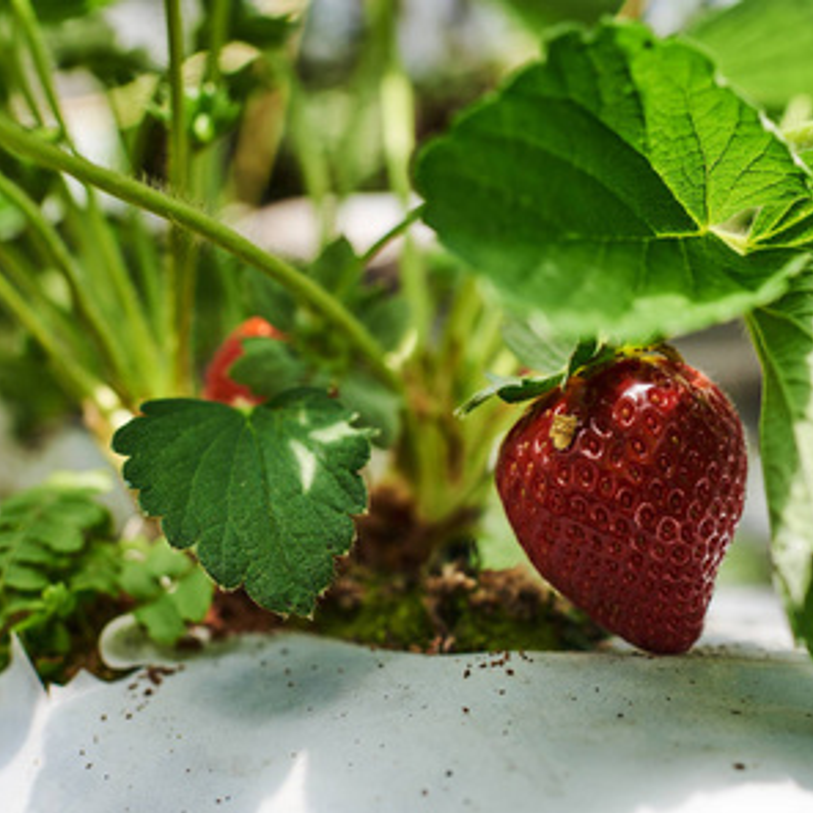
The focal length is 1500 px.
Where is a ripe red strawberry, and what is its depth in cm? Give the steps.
Pixel: (630, 495)
Endpoints: (613, 361), (646, 649)
Apparent size = sqrt((646 - 613)^2 + (649 - 361)^2) = 290 px
Physical size: about 4.2 cm
Distance from the camera = focal length * physical size / apparent size = 1500 * 4.2 / 290 = 21.7 cm
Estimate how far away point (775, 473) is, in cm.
19.3
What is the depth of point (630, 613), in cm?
22.3
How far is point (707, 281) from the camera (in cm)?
19.8
